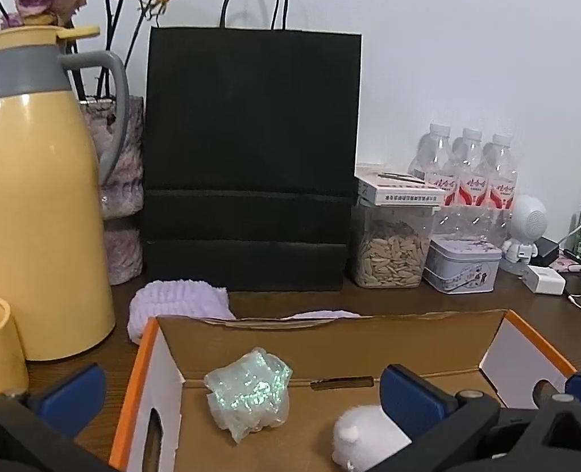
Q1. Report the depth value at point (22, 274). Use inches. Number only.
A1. 12

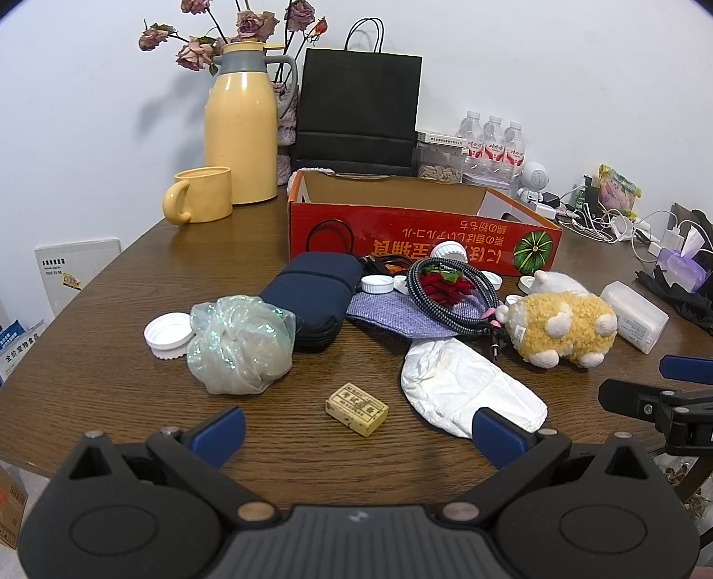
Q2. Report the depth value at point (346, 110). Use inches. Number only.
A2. 27

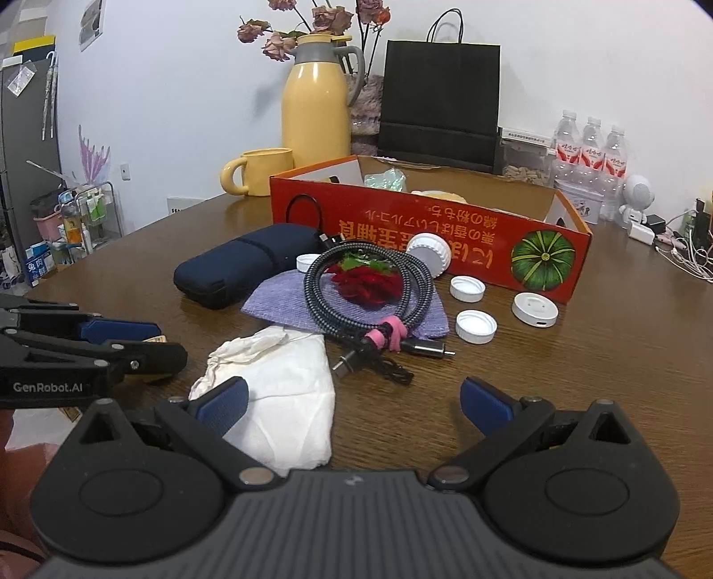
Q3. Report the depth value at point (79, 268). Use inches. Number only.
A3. 12

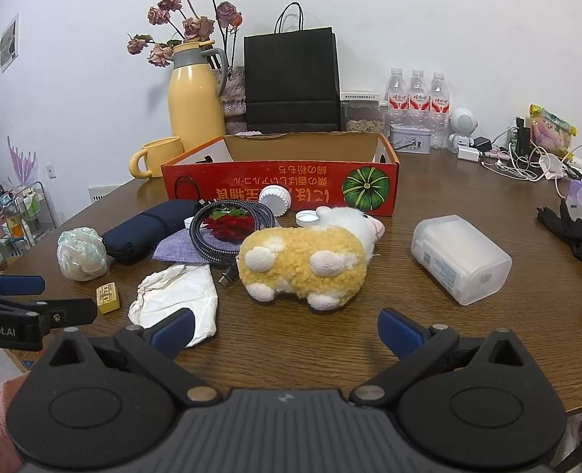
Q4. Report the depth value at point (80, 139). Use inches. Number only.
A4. 42

